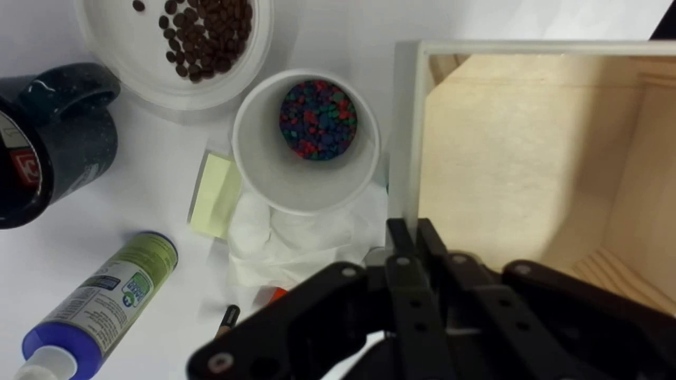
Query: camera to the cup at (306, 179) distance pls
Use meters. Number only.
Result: 0.284
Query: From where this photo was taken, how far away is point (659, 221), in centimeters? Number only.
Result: 20.2
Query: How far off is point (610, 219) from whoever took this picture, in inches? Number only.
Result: 9.1
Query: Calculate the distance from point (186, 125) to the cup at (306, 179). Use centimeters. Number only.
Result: 12.6
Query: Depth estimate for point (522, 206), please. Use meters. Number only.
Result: 0.227
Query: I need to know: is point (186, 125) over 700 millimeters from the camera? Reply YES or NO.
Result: NO
